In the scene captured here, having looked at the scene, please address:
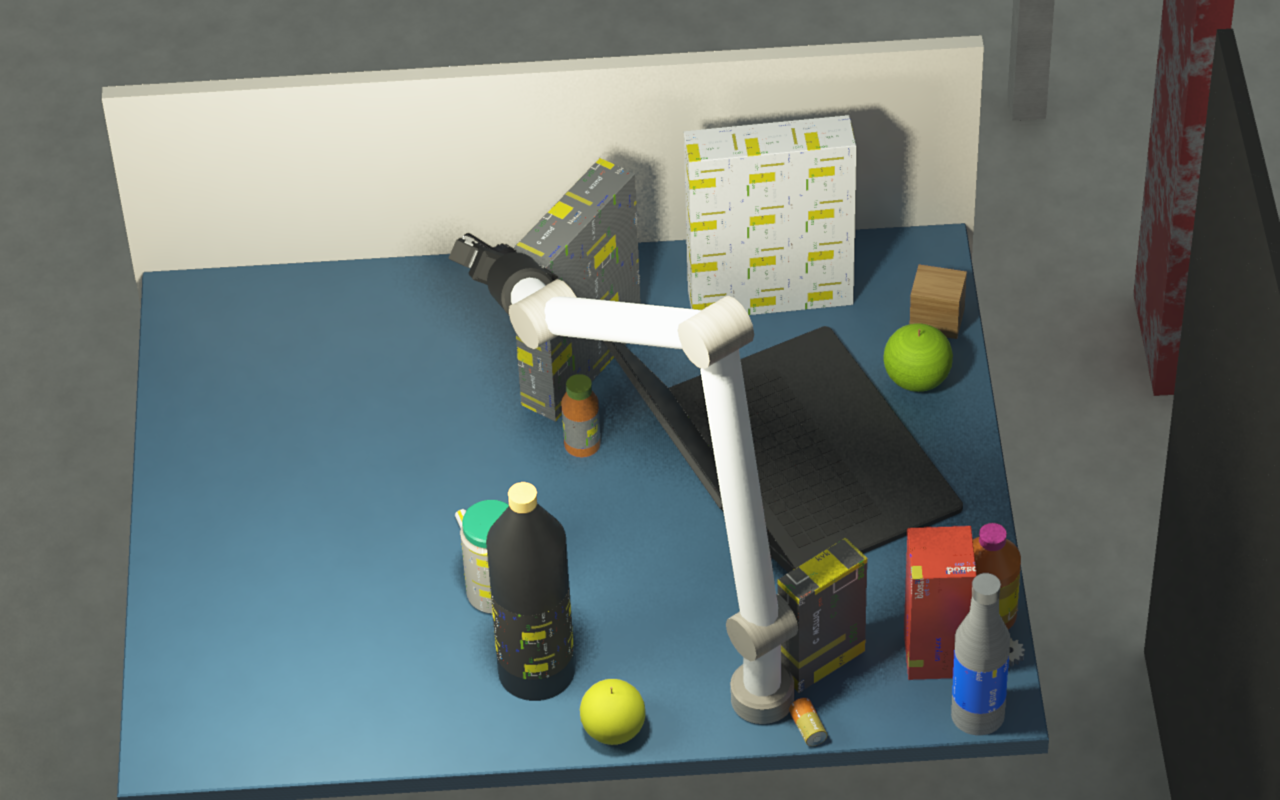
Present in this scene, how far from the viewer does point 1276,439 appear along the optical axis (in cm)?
426.5

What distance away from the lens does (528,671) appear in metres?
4.16

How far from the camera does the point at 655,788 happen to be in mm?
5258

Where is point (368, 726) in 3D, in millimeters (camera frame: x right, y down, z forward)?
(-306, 369, 4181)

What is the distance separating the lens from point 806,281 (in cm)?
455.8

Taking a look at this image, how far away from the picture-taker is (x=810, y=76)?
4486mm

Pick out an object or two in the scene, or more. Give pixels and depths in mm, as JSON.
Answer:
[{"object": "bottle", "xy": [530, 598], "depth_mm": 4061}]

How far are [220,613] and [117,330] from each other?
5.467ft

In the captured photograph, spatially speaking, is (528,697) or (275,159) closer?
(528,697)

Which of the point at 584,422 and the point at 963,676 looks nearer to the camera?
the point at 963,676

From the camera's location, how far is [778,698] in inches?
163.27

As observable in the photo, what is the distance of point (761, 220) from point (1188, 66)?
3.337 feet

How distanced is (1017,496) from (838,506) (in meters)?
1.29

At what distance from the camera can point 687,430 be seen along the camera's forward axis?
14.222 ft

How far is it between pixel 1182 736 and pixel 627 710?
124.0 centimetres

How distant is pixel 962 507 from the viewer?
436.2 centimetres

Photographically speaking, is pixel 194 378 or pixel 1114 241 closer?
pixel 194 378

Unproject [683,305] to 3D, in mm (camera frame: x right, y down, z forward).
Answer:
(54, -118, 4606)
